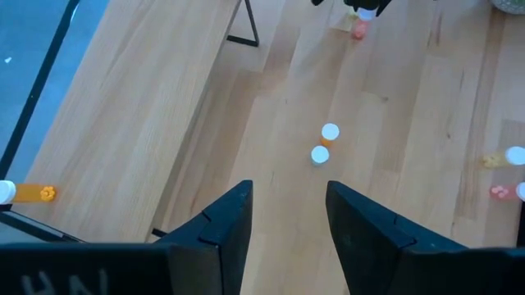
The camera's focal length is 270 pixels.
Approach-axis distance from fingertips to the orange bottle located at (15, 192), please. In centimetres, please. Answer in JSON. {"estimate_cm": 16.8}
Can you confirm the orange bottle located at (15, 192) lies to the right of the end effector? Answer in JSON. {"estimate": false}
